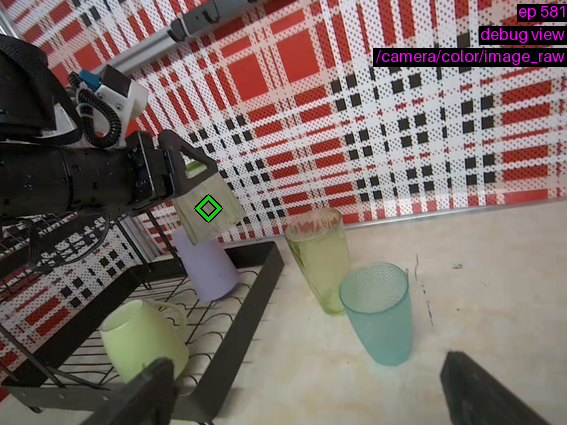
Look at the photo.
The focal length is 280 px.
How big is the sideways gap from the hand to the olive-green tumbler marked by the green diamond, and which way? Left: 135 mm.
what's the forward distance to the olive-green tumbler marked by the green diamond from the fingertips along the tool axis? ~277 mm.
